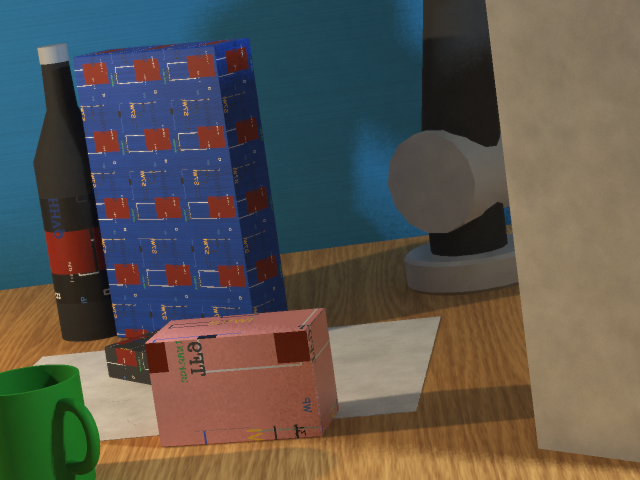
the bottle at (70, 208) distance to camera (cm): 185
the point at (424, 477) camera depth (cm): 130
depth of the box at (180, 182) (cm): 177
